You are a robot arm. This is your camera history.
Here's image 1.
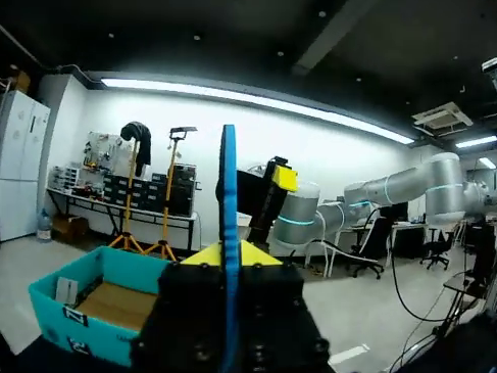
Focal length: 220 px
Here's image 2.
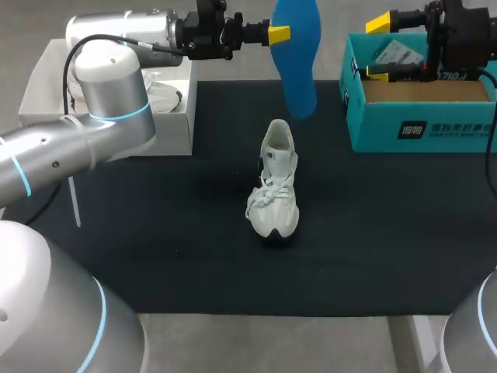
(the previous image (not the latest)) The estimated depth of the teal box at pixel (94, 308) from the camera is 0.44 m.
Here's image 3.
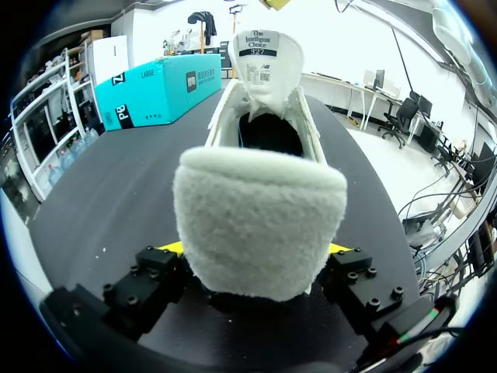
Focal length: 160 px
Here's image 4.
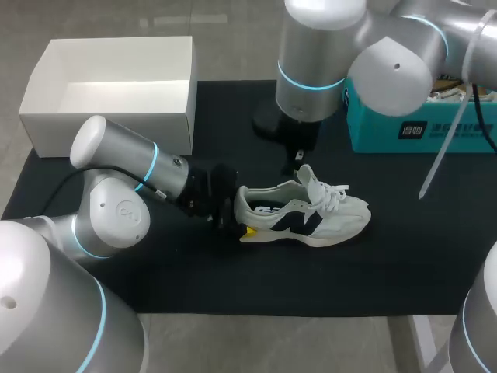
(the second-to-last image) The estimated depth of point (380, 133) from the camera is 2.27 m.
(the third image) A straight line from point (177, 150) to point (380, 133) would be 3.33 m long.
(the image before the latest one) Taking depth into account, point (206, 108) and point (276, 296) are 0.43 m apart.
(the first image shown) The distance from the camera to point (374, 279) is 2.61 m.
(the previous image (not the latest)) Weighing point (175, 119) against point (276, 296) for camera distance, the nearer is point (276, 296).
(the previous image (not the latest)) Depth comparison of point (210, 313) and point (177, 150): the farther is point (177, 150).
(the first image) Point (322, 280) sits 2.71 m from the camera.
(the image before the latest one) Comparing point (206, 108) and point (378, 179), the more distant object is point (206, 108).
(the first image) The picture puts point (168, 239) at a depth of 3.02 m.
